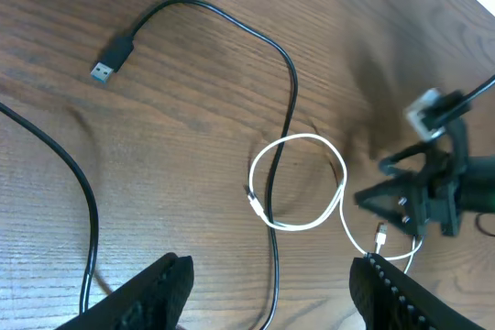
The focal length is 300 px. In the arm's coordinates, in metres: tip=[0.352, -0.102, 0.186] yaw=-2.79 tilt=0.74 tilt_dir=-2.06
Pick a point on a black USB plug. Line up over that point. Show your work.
Black USB plug: at (116, 53)
Spot straight below the gripper: (144, 205)
Error right in the image ≈ -0.024 m
Error up in the image ≈ 0.125 m
Image right, in the arm's axes = (cos(yaw), sin(yaw)) = (cos(-2.79), sin(-2.79)) = (-0.939, -0.344)
Image up, in the arm's axes = (-sin(yaw), cos(yaw)) = (0.344, -0.939)
Move = error right × image right + error up × image up = -0.024 × (-0.939, -0.344) + 0.125 × (0.344, -0.939) = (0.066, -0.109) m
Target = tip + move = (0.352, -0.102) + (0.066, -0.109) = (0.418, -0.211) m
Distance to move = √(0.066² + (-0.109)²) = 0.127 m
Already lined up (within 0.02 m)? 0.127 ≥ 0.02, so no
